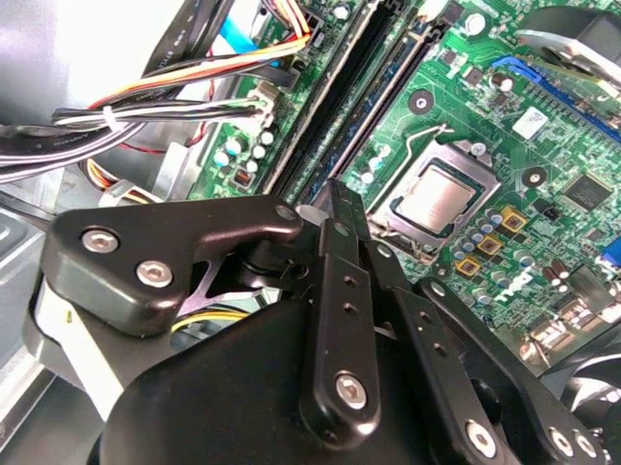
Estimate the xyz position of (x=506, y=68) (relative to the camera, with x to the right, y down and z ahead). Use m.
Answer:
(0.090, -0.073, 0.173)

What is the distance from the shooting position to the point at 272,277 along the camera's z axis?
0.114m

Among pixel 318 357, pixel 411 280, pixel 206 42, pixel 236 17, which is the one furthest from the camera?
pixel 411 280

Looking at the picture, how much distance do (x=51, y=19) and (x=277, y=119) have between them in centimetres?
12.6

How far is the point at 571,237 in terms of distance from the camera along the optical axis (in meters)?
0.219

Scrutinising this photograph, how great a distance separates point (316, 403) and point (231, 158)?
0.533 ft

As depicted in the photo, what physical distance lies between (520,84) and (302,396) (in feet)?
0.587

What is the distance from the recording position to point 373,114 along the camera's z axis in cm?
17.9

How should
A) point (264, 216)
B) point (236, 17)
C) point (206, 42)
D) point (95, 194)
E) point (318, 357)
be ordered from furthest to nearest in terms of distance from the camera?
point (95, 194) > point (236, 17) > point (206, 42) > point (264, 216) > point (318, 357)

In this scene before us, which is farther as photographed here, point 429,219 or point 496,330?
point 496,330

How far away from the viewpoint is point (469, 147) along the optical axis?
7.60 inches

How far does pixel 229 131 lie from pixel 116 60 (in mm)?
71

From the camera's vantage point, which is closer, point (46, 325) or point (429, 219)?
point (46, 325)

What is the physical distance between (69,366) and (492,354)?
10.3 centimetres

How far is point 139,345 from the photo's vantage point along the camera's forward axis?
0.072m

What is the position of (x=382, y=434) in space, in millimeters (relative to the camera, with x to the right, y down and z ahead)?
(13, 37, 68)

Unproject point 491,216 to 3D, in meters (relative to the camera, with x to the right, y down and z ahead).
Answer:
(0.099, -0.007, 0.209)

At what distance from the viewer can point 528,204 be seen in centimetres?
21.1

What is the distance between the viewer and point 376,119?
184mm

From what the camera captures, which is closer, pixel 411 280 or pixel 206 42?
pixel 206 42

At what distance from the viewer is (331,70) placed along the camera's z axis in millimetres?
173

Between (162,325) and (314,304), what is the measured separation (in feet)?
0.106

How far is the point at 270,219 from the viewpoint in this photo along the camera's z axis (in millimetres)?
114
